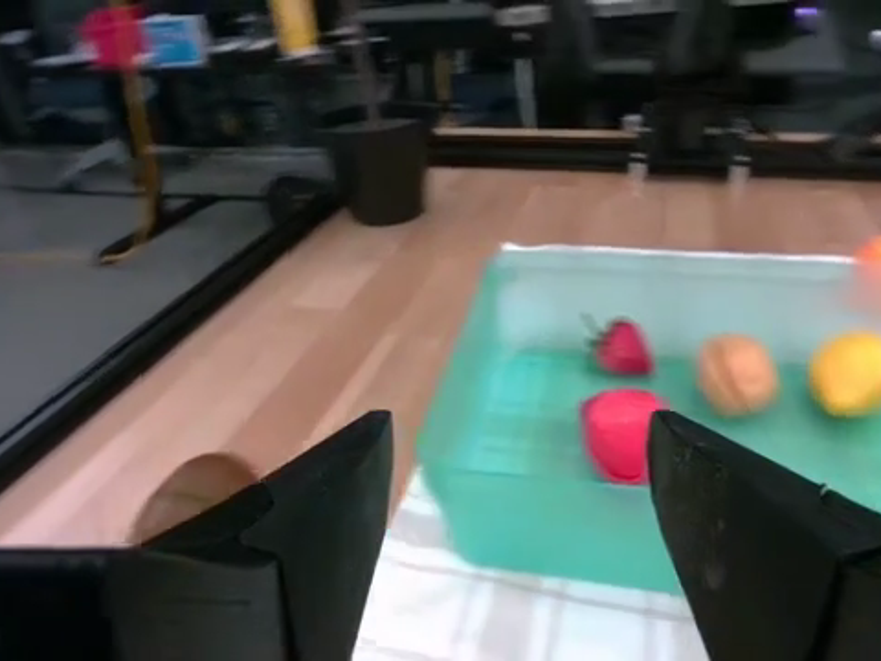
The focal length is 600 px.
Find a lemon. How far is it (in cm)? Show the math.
Pixel: (858, 369)
Edge pixels: (858, 333), (858, 415)
Size in pixels = 415 - 333 = 82 px
Physical size ≈ 4.5 cm
Depth = focal length × physical size / size in pixels = 600 × 4.5 / 82 = 32.9 cm
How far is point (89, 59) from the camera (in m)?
2.044
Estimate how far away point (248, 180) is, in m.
3.200
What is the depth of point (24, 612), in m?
0.036
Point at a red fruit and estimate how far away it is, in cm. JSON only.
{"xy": [617, 412], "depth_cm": 27.7}
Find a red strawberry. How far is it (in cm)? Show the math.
Pixel: (621, 347)
Edge pixels: (614, 322), (627, 376)
Size in pixels = √((627 - 614)² + (376 - 322)²) = 56 px
Physical size ≈ 3.3 cm
Depth = focal length × physical size / size in pixels = 600 × 3.3 / 56 = 35.4 cm
